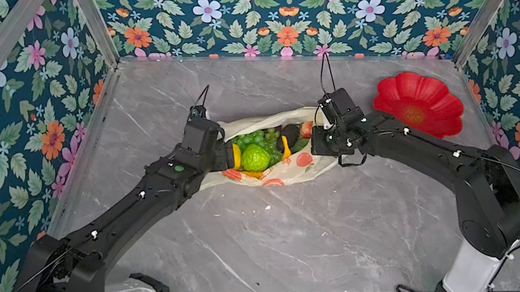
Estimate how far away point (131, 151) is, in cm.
101.4
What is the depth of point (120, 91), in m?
1.17
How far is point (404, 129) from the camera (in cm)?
61.1
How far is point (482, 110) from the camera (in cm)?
115.3
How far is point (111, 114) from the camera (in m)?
1.10
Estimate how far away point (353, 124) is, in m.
0.68
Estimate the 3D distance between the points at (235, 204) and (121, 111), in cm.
46.9
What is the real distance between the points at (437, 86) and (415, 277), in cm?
55.4
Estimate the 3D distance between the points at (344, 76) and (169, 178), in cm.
74.5
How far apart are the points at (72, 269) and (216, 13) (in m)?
0.84
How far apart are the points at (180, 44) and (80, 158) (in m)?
0.47
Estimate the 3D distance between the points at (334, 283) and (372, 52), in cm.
75.2
